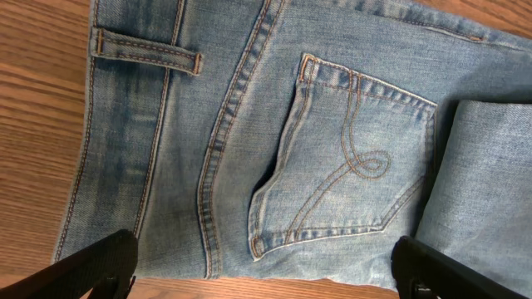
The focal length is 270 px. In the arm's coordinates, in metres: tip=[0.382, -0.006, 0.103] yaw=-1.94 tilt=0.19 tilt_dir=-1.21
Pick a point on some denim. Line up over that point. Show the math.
Denim: pixel (272, 104)
Spot straight below the gripper: (246, 160)
Gap right in the image ≈ 0.016 m
Gap up in the image ≈ 0.037 m
Image right, in the arm's axes = (cos(yaw), sin(yaw)) = (cos(-1.94), sin(-1.94)) = (-0.361, -0.933)
Image up, in the arm's axes = (-sin(yaw), cos(yaw)) = (0.933, -0.361)
Move = gap right × image right + gap up × image up = 0.016 × (-0.361, -0.933) + 0.037 × (0.933, -0.361) = (0.029, -0.028) m
Goal = tip + move = (0.382, -0.006) + (0.029, -0.028) = (0.411, -0.034) m
Length of the move = √(0.029² + (-0.028)²) = 0.040 m
Lined up before moving (within 0.02 m)? 0.040 ≥ 0.02, so no
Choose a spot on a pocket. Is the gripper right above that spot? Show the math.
Pocket: pixel (355, 154)
Spot straight below the gripper: (246, 160)
Gap right in the image ≈ 0.082 m
Gap up in the image ≈ -0.005 m, after correcting for the viewing angle (in raw pixels, the point is above the landing spot)
Image right, in the arm's axes = (cos(yaw), sin(yaw)) = (cos(-1.94), sin(-1.94)) = (-0.361, -0.933)
Image up, in the arm's axes = (-sin(yaw), cos(yaw)) = (0.933, -0.361)
Move = gap right × image right + gap up × image up = 0.082 × (-0.361, -0.933) + (-0.005) × (0.933, -0.361) = (-0.034, -0.075) m
Goal = tip + move = (0.382, -0.006) + (-0.034, -0.075) = (0.348, -0.081) m
Length of the move = √((-0.034)² + (-0.075)²) = 0.082 m
Lined up (within 0.02 m)? 0.082 ≥ 0.02, so no
